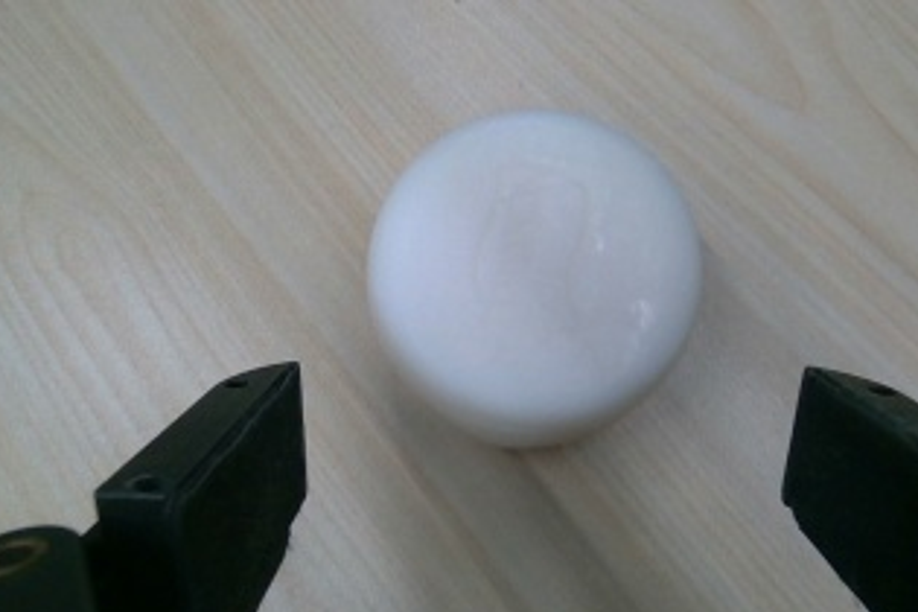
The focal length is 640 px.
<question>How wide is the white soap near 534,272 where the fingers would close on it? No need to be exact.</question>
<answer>6 centimetres</answer>
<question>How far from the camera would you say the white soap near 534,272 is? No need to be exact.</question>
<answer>12 centimetres</answer>
